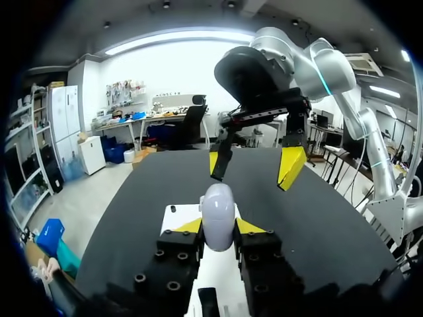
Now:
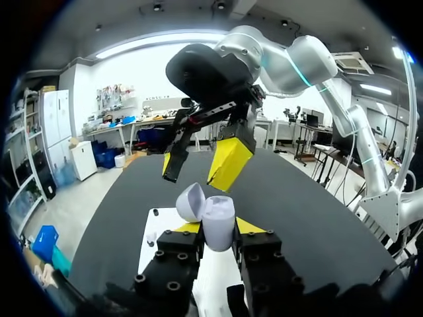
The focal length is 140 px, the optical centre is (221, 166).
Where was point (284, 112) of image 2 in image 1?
hidden
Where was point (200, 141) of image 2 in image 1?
[210, 138]
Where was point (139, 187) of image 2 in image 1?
[154, 183]
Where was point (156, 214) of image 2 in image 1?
[174, 210]
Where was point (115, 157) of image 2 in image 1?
[125, 152]
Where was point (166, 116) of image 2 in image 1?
[177, 113]
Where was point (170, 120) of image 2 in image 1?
[181, 117]
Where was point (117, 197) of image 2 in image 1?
[131, 192]
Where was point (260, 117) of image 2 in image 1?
hidden
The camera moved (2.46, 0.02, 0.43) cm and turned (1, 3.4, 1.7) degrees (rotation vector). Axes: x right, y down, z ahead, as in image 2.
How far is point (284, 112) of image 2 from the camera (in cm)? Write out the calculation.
Same point in image 1: hidden, so can't triangulate
Estimated depth ~ 276.4 cm
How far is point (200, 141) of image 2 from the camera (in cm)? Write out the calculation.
Same point in image 1: (210, 138)
Lens distortion: small
Without the rotation = (210, 138) rotated by (-1, -3.4, -1.7) degrees = (201, 141)
Shift in x = 201 - 200 = 1 px, too small to triangulate
Estimated depth ~ 320.3 cm
